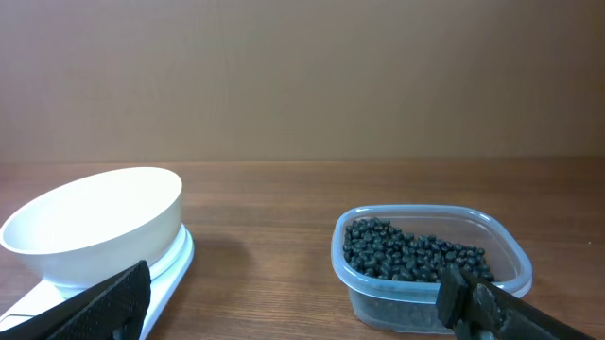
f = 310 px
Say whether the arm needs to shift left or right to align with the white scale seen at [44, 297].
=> left
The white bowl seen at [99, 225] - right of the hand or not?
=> no
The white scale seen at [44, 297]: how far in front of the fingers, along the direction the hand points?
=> approximately 0.158 meters
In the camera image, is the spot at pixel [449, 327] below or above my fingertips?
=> below
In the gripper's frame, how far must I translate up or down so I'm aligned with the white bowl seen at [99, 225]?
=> 0.151 meters down
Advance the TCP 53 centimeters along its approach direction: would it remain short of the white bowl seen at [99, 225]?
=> no
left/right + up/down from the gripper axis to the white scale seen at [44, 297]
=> 0.265 meters left, then 0.180 meters down
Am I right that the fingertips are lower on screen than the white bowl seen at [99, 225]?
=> yes
